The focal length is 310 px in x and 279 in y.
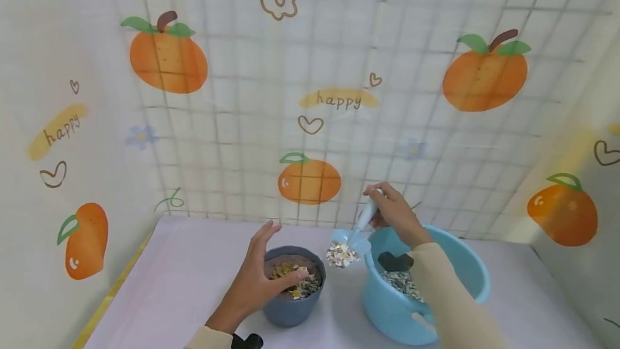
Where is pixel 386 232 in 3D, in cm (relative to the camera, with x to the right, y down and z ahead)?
(15.7, 13.0, 65.4)

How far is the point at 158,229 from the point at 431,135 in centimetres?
74.2

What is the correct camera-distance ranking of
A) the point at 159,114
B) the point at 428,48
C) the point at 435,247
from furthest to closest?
the point at 159,114, the point at 428,48, the point at 435,247

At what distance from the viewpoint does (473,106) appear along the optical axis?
0.624m

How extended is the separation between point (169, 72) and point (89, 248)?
414mm

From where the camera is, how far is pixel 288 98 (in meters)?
0.633

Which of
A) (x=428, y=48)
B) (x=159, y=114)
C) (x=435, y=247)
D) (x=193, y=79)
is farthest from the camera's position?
(x=159, y=114)

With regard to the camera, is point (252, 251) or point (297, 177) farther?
point (297, 177)

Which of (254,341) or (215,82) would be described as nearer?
(254,341)

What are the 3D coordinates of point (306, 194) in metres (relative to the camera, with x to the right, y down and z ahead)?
(-0.009, 0.056, 0.812)

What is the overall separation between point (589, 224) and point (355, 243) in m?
0.534

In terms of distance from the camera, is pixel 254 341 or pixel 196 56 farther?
pixel 196 56

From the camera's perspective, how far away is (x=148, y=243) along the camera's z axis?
806 millimetres

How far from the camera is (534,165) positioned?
0.717 metres

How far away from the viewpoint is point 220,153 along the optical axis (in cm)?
75.2

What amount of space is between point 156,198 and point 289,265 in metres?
0.437

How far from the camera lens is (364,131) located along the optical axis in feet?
2.225

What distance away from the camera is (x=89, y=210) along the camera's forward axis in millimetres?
612

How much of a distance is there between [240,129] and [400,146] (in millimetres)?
362

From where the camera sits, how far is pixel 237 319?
0.468 meters

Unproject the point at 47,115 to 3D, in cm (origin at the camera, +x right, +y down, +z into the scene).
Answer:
(-49.3, -12.3, 57.5)

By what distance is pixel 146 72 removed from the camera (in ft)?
2.032

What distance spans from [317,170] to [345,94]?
0.221 meters
